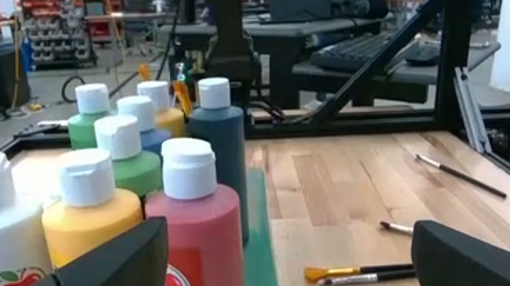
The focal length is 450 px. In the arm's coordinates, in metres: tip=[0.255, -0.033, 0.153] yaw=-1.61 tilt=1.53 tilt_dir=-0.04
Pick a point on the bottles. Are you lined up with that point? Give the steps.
Bottles: at (180, 224)
Going straight down, the gripper lands: below the picture
Gap right in the picture ≈ -0.049 m
Gap up in the picture ≈ 0.105 m
Picture right, in the arm's axes = (cos(yaw), sin(yaw)) = (cos(-1.61), sin(-1.61)) = (-0.039, -0.999)
Picture up, in the arm's axes = (-sin(yaw), cos(yaw)) = (0.999, -0.039)
Move = gap right × picture right + gap up × picture up = -0.049 × (-0.039, -0.999) + 0.105 × (0.999, -0.039) = (0.107, 0.045) m
New position = tip + move = (0.255, -0.033) + (0.107, 0.045) = (0.362, 0.012) m
Distance to move = √(0.107² + 0.045²) = 0.116 m
Lined up (within 0.02 m)? 0.116 ≥ 0.02, so no
